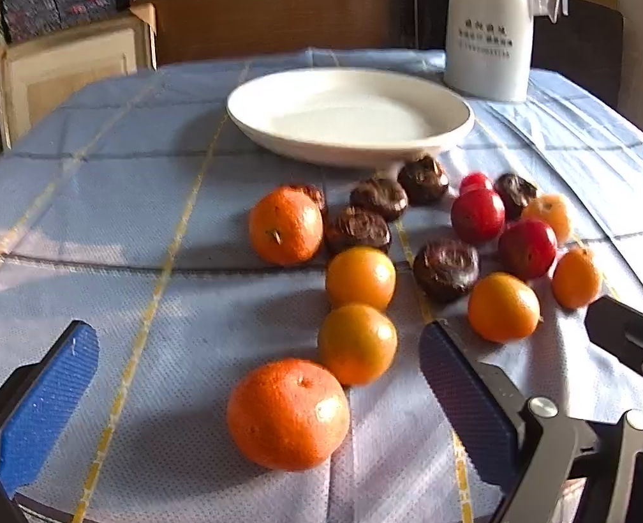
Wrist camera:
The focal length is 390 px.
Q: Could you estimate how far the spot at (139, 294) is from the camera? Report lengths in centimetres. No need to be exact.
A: Somewhere near 22 centimetres.
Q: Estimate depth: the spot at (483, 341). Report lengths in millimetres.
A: 203 millimetres or so.
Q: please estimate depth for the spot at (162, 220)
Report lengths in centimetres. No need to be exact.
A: 28 centimetres.
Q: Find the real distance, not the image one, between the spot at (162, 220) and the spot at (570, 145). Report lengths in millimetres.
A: Roughly 468 millimetres in a straight line.
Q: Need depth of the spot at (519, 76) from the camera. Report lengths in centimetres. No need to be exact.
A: Close to 49 centimetres.
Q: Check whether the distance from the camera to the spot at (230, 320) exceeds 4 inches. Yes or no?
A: Yes
